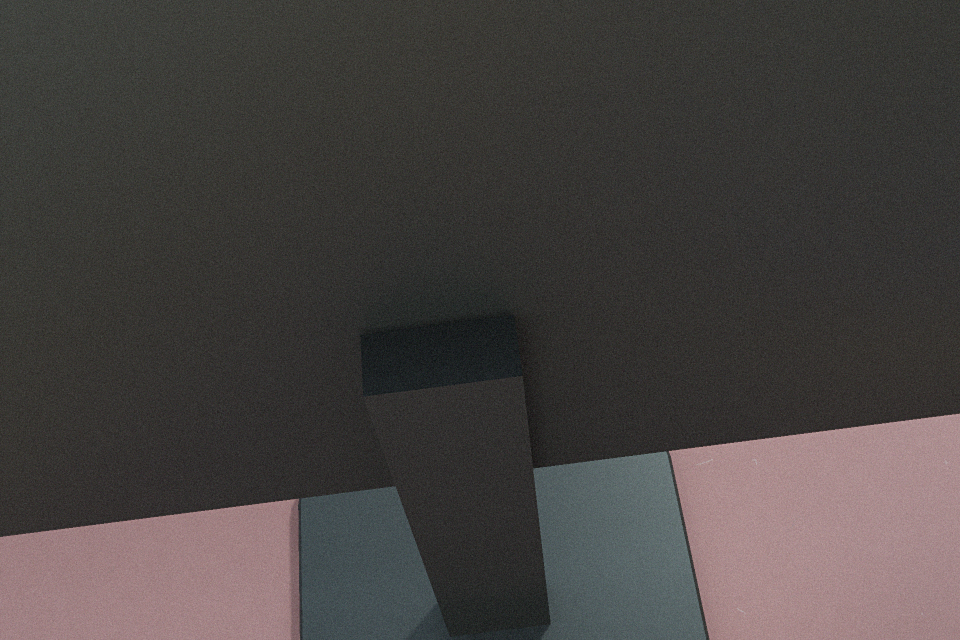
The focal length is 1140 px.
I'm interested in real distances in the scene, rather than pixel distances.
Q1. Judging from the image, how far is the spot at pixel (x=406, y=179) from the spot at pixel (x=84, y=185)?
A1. The Euclidean distance from the spot at pixel (x=406, y=179) to the spot at pixel (x=84, y=185) measures 3.6 inches.

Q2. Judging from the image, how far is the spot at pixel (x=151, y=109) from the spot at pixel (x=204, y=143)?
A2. The Euclidean distance from the spot at pixel (x=151, y=109) to the spot at pixel (x=204, y=143) measures 0.7 inches.

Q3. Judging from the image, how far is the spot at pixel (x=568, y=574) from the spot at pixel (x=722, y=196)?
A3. The Euclidean distance from the spot at pixel (x=568, y=574) to the spot at pixel (x=722, y=196) measures 12.8 inches.

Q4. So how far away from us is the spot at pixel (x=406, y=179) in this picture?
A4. The picture puts the spot at pixel (x=406, y=179) at a depth of 13.3 inches.

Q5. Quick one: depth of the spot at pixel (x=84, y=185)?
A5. From the look of it, the spot at pixel (x=84, y=185) is 12.8 inches from the camera.

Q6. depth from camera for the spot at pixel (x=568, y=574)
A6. From where the picture was taken, the spot at pixel (x=568, y=574) is about 24.7 inches away.

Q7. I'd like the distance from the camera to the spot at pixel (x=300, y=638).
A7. The distance between the lens and the spot at pixel (x=300, y=638) is 24.6 inches.

